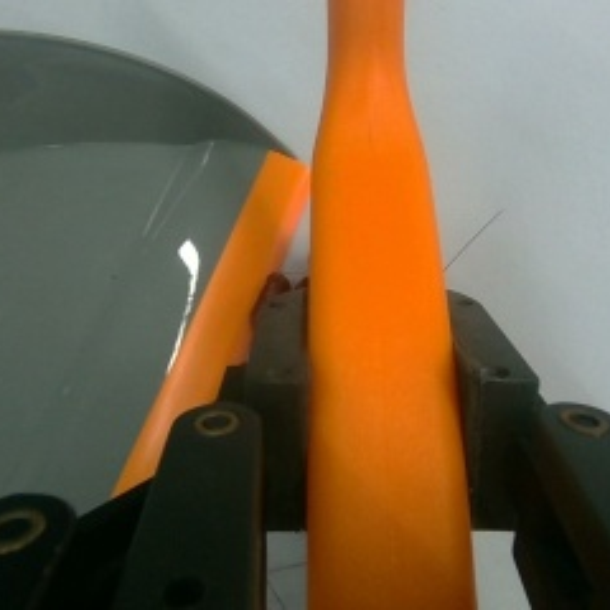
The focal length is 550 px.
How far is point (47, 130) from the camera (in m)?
0.19
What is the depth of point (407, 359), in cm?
8.6
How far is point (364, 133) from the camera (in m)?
0.11
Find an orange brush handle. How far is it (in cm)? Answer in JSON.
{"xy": [387, 522], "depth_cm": 7.4}
